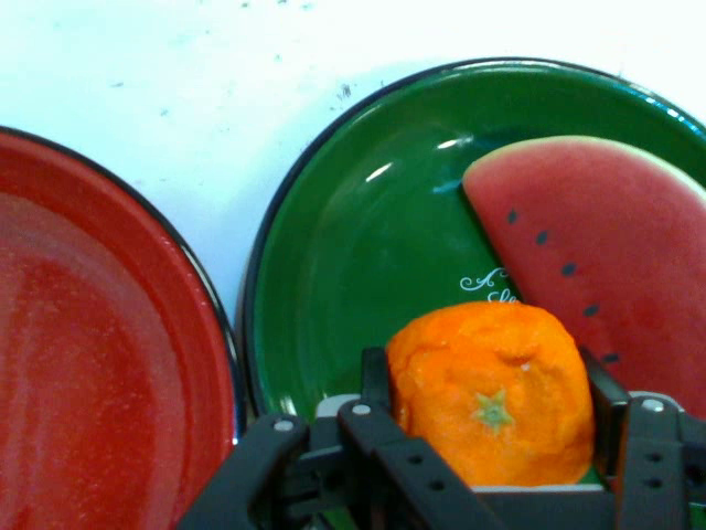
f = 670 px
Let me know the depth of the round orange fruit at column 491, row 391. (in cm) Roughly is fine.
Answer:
Around 15 cm.
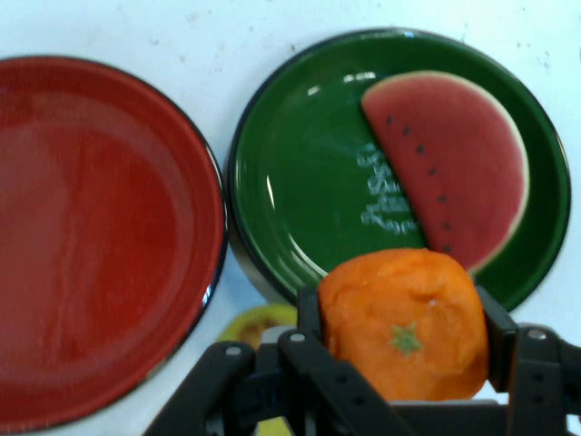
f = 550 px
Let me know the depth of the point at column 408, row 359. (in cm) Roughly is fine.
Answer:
Around 15 cm.
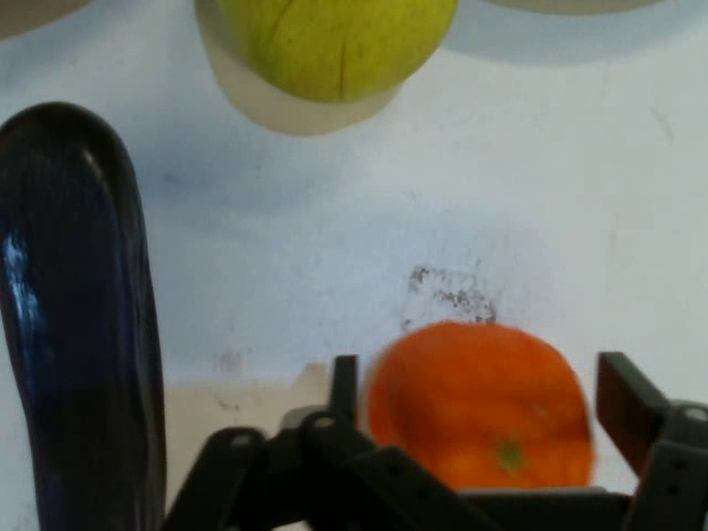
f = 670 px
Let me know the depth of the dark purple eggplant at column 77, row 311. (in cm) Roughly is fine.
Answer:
Around 19 cm.
